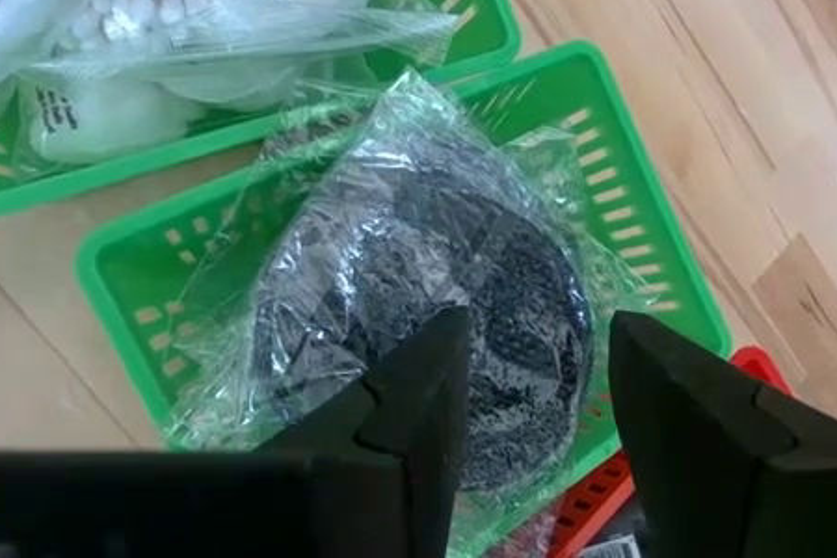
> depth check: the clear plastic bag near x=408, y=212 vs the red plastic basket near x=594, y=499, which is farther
The red plastic basket
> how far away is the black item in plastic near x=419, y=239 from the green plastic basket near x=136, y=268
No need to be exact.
7 cm
